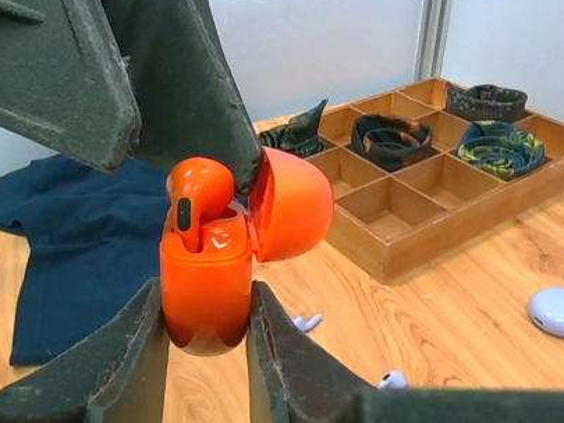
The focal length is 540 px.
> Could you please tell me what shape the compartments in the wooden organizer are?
The compartments are rectangular.
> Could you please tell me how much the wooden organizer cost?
Sorry, the photo can't show its price.
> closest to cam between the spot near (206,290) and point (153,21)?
spot near (206,290)
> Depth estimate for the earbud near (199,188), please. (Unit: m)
0.111
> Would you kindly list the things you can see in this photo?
I can see a glossy orange-red object between dark gripper fingers, a wooden organizer holding rolled patterned cloths, a dark blue cloth, and a few small pale lavender objects on a wooden table.
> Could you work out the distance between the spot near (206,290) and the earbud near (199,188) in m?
0.021
